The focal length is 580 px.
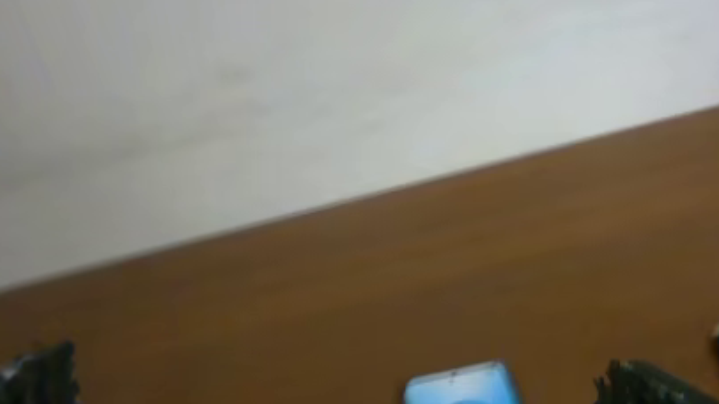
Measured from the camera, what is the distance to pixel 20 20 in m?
0.488

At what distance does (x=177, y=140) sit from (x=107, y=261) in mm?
175

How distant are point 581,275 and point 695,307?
0.276 ft

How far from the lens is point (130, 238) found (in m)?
0.626

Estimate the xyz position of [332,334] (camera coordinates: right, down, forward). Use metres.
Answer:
(-0.023, 0.111, 0.488)

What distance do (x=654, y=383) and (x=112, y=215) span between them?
60.2cm

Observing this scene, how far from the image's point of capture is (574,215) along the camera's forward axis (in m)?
0.542

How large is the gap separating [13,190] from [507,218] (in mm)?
496

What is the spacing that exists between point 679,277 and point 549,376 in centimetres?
14.3

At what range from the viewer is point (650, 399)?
0.091m

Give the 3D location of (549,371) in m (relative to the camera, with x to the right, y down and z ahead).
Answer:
(0.137, 0.121, 0.418)

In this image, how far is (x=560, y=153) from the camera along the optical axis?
2.058 ft

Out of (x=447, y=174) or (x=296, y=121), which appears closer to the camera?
(x=296, y=121)

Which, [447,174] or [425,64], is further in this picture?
[447,174]

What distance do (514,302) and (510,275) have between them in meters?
0.030

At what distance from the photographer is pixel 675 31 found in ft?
1.895

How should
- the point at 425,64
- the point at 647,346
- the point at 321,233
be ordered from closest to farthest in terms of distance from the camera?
the point at 647,346
the point at 425,64
the point at 321,233

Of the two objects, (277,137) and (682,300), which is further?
(277,137)

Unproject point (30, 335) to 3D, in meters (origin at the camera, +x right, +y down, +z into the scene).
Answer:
(-0.324, 0.131, 0.562)

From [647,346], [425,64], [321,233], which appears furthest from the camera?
[321,233]

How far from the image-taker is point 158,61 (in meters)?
0.523

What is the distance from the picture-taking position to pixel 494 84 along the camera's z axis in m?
0.583

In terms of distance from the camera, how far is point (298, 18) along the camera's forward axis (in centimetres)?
51.8
